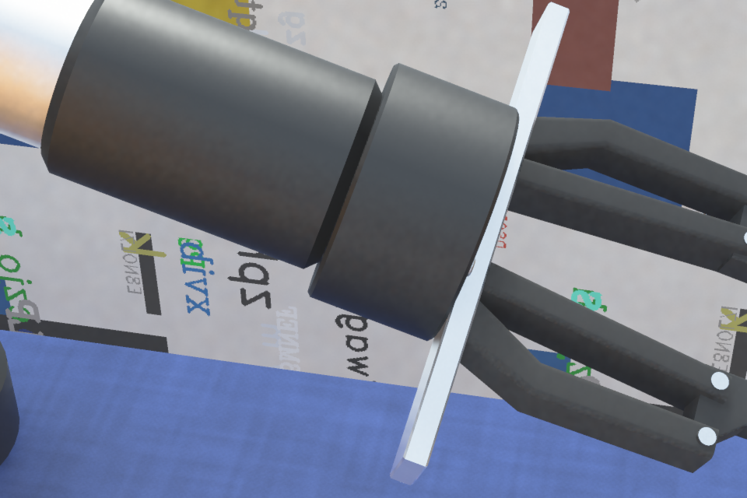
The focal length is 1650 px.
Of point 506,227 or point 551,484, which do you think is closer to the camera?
point 551,484

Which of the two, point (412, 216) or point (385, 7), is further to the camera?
point (385, 7)

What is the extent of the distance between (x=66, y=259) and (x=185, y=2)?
19.4cm

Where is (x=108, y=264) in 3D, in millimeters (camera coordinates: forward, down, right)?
(903, 8, -145)

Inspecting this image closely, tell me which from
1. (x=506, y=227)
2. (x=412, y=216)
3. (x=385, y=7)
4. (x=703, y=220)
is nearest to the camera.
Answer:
(x=412, y=216)

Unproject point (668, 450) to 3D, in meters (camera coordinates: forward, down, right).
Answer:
(0.394, 0.048, 0.071)

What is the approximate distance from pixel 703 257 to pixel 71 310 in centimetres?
57.2

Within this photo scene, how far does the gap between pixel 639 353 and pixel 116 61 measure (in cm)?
14.2

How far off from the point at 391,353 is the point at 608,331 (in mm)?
508

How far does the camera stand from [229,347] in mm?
926

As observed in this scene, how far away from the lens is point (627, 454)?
56.7 cm

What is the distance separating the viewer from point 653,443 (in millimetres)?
394

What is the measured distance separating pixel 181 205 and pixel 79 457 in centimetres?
20.2

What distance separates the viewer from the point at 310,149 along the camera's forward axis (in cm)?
38.4

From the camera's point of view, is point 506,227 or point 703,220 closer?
point 703,220

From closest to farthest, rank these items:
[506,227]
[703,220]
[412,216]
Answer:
[412,216] < [703,220] < [506,227]

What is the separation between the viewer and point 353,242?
1.255ft

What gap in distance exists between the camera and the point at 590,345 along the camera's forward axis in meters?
0.40

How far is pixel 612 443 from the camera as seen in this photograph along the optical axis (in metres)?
0.40

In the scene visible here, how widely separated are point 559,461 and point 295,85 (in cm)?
22.4

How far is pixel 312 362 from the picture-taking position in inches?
36.21

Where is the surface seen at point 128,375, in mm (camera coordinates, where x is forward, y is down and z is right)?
(600, 46, -89)

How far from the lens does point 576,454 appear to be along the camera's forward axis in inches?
22.33
